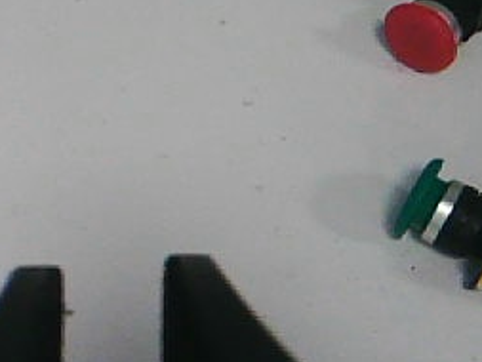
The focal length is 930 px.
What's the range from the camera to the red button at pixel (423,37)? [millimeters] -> 445 mm
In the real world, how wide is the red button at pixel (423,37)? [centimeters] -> 3.7 cm
